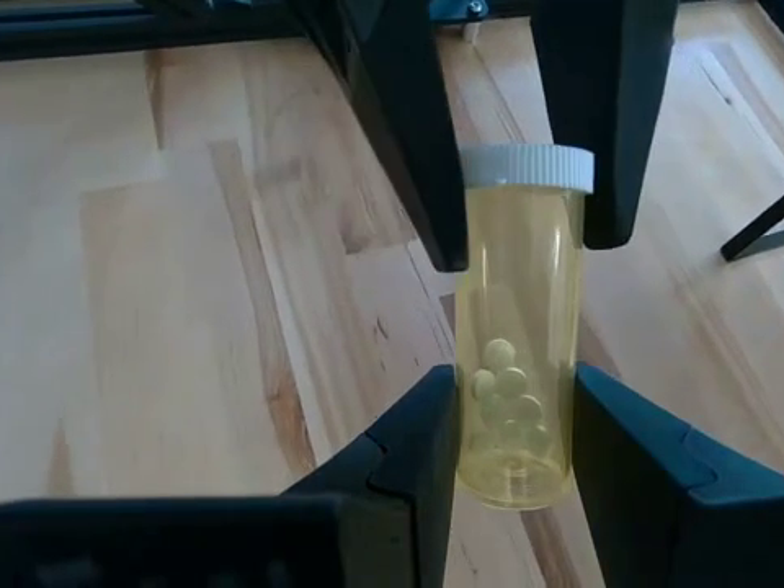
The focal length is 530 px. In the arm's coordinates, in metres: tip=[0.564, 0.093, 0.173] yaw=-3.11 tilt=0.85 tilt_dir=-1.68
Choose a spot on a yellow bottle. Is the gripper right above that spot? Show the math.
Yellow bottle: at (516, 327)
Where the gripper would land: (517, 383)
Error right in the image ≈ -0.004 m
Error up in the image ≈ 0.005 m
Image right, in the arm's axes = (cos(yaw), sin(yaw)) = (cos(-3.11), sin(-3.11)) = (-1.000, -0.032)
Image up, in the arm's axes = (-sin(yaw), cos(yaw)) = (0.032, -1.000)
Move = error right × image right + error up × image up = -0.004 × (-1.000, -0.032) + 0.005 × (0.032, -1.000) = (0.004, -0.005) m
New position = tip + move = (0.564, 0.093) + (0.004, -0.005) = (0.568, 0.088) m
Distance to move = √(0.004² + (-0.005)²) = 0.006 m
Lined up (within 0.02 m)? 0.006 < 0.02, so yes
